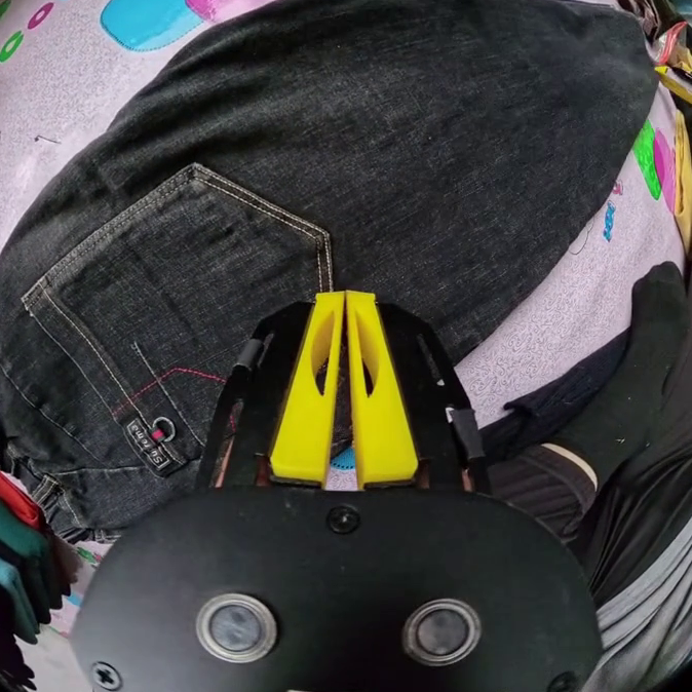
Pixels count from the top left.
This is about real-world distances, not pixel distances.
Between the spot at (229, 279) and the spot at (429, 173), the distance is 15.0 centimeters.
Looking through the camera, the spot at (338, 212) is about 16.3 centimeters away.
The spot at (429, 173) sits 16.6 centimeters from the camera.
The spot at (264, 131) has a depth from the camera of 13.6 centimeters.
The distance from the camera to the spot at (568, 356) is 24.7 centimeters.
